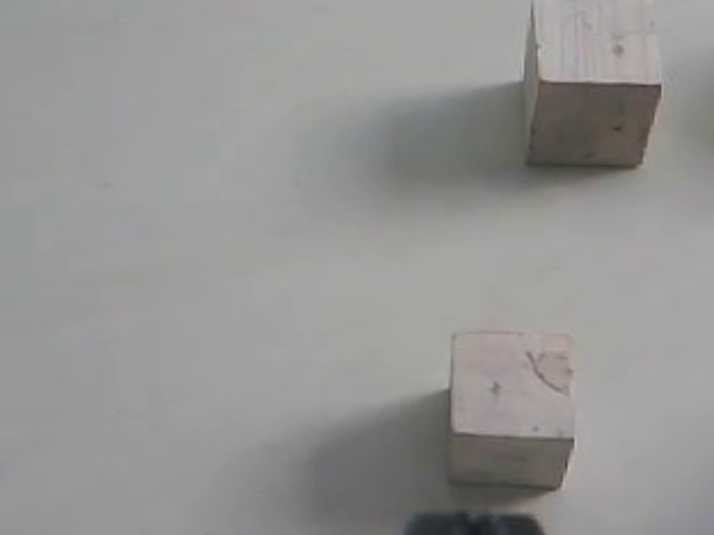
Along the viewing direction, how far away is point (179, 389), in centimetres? around 40.9 cm
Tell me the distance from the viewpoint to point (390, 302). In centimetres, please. around 42.8 cm
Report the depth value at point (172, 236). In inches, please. around 17.7 in
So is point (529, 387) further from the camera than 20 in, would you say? no
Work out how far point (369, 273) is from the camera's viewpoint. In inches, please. around 17.2 in
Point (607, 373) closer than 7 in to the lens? no
